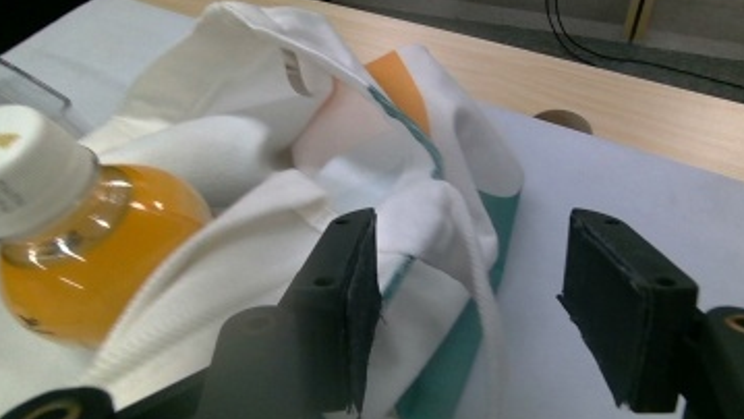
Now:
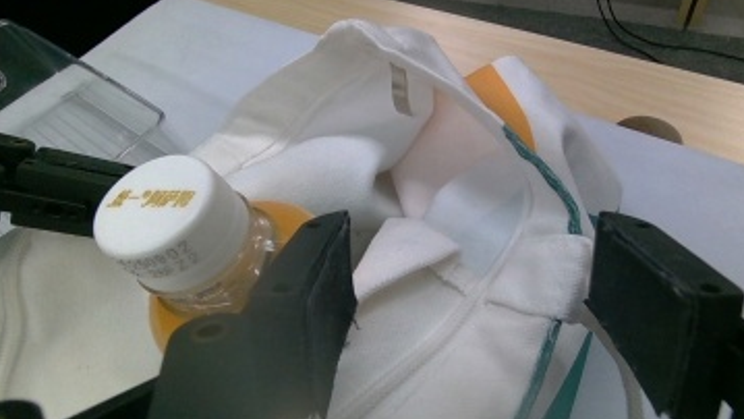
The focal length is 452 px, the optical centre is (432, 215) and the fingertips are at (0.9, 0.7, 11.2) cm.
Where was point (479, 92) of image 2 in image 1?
[378, 76]
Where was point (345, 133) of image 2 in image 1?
[235, 112]
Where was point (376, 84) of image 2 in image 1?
[275, 67]
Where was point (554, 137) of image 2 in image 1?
[446, 117]
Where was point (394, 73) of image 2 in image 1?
[284, 55]
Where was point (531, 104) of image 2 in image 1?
[428, 88]
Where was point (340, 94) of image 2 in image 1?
[239, 77]
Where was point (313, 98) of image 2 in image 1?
[211, 81]
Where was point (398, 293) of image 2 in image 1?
[260, 231]
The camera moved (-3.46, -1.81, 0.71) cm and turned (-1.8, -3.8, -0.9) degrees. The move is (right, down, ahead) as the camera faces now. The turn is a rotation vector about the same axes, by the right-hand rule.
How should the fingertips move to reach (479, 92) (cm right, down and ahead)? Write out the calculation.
Match in image 1: (378, 76)
Lens distortion: small
With the camera's turn undone = (378, 76) rotated by (1.8, 3.8, 0.9) degrees = (410, 61)
Parallax in x = 410 - 479 = -69 px
Pixels from centre = 410 - 432 = -22 px
Depth = (focal length * move right - pixels from centre * move ahead) / parallax = (452 * (-3.46) - (-22) * 0.71) / (-69) = (-1563.92 - (-15.62)) / (-69) = -1548.3 / (-69) = 22.4 cm
Right of the camera = (x - centre x) * depth / focal length = (479 - 432) * 22.4 / 452 = 2.3 cm
Down from the camera = (y - centre y) * depth / focal length = (92 - 215) * 22.4 / 452 = -6.1 cm
From the fingertips = (right, down, depth) - fingertips = (2.3, -6.1, 22.4) - (0.9, 0.7, 11.2) = (1.4, -6.8, 11.2) cm
Between the fingers? no
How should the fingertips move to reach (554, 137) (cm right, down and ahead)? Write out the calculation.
Match in image 1: (446, 117)
Lens distortion: small
With the camera's turn undone = (446, 117) rotated by (1.8, 3.8, 0.9) degrees = (478, 102)
Parallax in x = 478 - 554 = -76 px
Pixels from centre = 478 - 432 = 46 px
Depth = (focal length * move right - pixels from centre * move ahead) / parallax = (452 * (-3.46) - 46 * 0.71) / (-76) = (-1563.92 - 32.66) / (-76) = -1596.58 / (-76) = 21.0 cm
Right of the camera = (x - centre x) * depth / focal length = (554 - 432) * 21.0 / 452 = 5.7 cm
Down from the camera = (y - centre y) * depth / focal length = (137 - 215) * 21.0 / 452 = -3.6 cm
From the fingertips = (right, down, depth) - fingertips = (5.7, -3.6, 21.0) - (0.9, 0.7, 11.2) = (4.8, -4.3, 9.8) cm
Between the fingers? no
